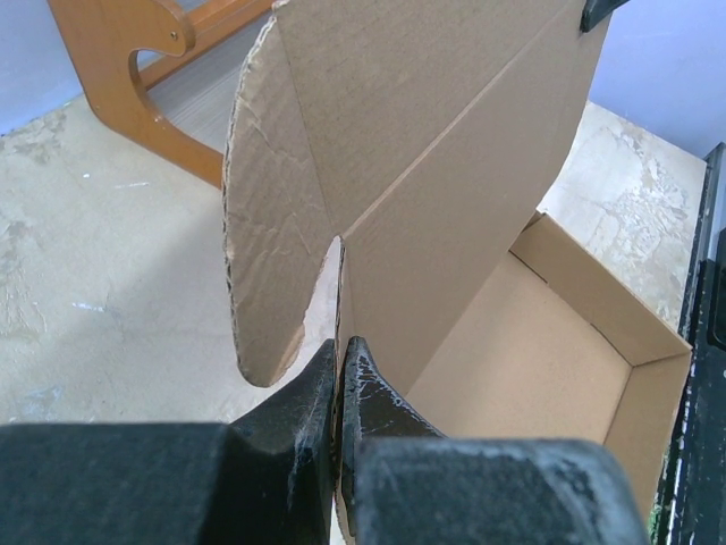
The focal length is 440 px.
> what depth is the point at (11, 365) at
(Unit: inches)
Around 13.2in.
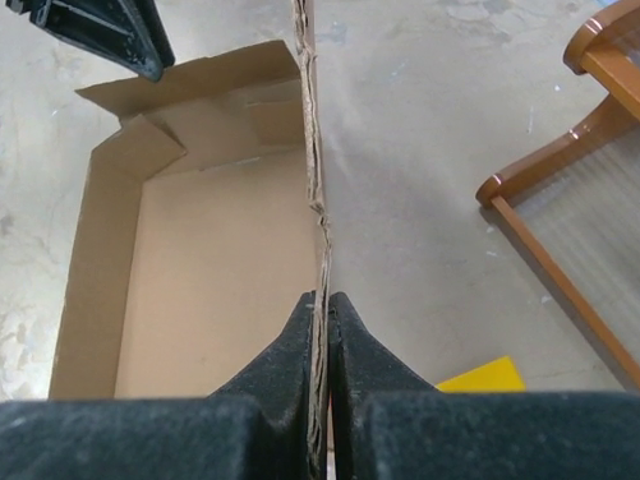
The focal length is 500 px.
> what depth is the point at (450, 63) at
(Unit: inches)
Around 19.6in.
